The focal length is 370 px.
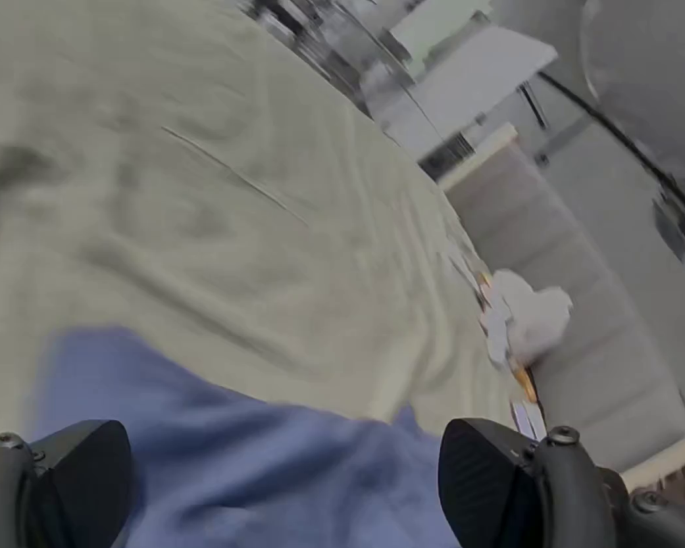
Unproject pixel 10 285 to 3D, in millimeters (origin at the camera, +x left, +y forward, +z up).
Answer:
(156, 129, -8)

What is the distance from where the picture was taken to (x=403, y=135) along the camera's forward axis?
3.320 meters

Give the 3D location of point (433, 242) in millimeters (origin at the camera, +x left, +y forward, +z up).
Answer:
(-205, 824, 69)

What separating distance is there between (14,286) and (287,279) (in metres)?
0.217

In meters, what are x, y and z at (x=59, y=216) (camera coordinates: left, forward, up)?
(0.160, 0.169, 0.032)

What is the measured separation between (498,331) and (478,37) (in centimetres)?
367.0

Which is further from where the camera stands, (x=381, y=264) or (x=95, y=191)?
(x=381, y=264)

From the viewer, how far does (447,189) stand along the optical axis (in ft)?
4.554

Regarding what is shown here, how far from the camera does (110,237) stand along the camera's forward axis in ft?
0.632

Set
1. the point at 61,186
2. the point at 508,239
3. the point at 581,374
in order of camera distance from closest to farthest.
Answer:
the point at 61,186
the point at 581,374
the point at 508,239

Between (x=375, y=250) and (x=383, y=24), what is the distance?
5687 mm

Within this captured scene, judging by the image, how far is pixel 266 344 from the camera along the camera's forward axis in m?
0.257

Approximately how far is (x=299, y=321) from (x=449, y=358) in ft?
1.015

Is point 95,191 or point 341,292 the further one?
point 341,292

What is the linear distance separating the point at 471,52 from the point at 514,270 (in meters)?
3.086

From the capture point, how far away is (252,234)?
0.314 m

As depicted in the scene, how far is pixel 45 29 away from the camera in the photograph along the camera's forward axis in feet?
0.713

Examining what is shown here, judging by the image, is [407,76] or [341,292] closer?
[341,292]

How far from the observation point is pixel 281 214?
1.224 feet

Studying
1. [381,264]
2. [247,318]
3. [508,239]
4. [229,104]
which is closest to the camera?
[247,318]

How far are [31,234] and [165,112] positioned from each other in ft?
0.671

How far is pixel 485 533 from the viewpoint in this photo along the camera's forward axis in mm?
75

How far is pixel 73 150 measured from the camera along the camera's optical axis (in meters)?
0.196
